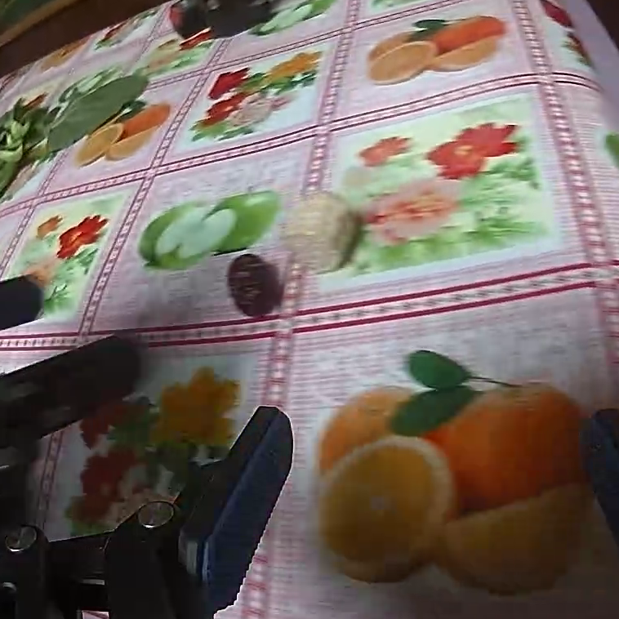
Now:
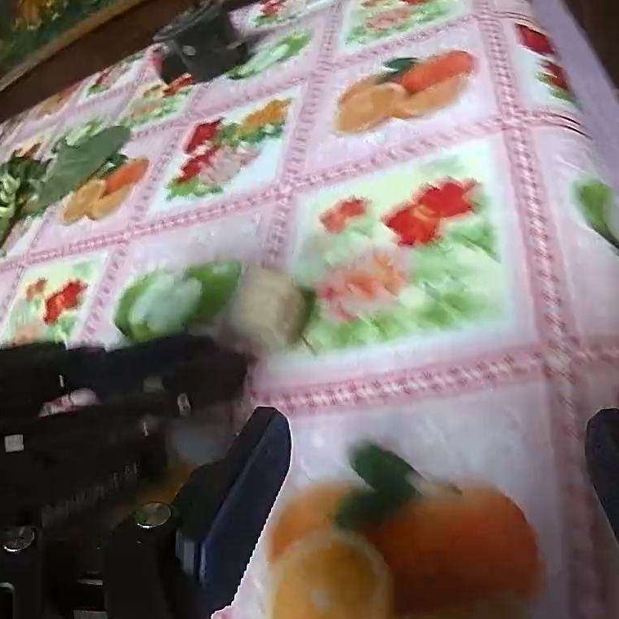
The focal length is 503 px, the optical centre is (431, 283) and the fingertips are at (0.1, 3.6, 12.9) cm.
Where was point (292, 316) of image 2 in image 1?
[342, 237]
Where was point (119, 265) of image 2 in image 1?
[143, 200]
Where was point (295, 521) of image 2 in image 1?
[347, 429]
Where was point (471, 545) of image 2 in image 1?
[528, 442]
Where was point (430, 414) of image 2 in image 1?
[483, 321]
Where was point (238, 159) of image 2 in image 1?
[269, 104]
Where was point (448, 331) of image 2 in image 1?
[496, 249]
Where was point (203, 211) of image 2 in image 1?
[234, 150]
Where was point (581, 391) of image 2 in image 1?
out of view
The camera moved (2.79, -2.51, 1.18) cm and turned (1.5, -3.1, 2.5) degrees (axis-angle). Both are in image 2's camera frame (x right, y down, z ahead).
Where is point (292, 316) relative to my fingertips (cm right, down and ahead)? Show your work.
Same point in image 1: (342, 237)
Lens distortion: small
Without the rotation = (342, 237) rotated by (-1.5, 3.1, -2.5) degrees = (368, 254)
Shift in x = 368 - 292 = 76 px
Pixels from centre = 368 - 431 = -63 px
Depth = (focal length * move right - pixels from centre * move ahead) / shift = (503 * 2.79 - (-63) * 1.18) / 76 = (1403.37 - (-74.34)) / 76 = 1477.71 / 76 = 19.4 cm
Right of the camera ≈ -5.5 cm
Down from the camera ≈ 1.3 cm
Offset = (right, down, depth) - fingertips = (-5.5, 1.3, 19.4) - (0.1, 3.6, 12.9) = (-5.6, -2.3, 6.5) cm
Between the fingers? no
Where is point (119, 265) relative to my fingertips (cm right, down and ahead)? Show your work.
Same point in image 1: (143, 200)
Lens distortion: too large to triangulate
Depth by eye ≈ 26.1 cm
Right of the camera ≈ -18.8 cm
Down from the camera ≈ -1.1 cm
Offset = (right, down, depth) - fingertips = (-18.8, -1.1, 26.1) - (0.1, 3.6, 12.9) = (-18.9, -4.7, 13.2) cm
Between the fingers? no
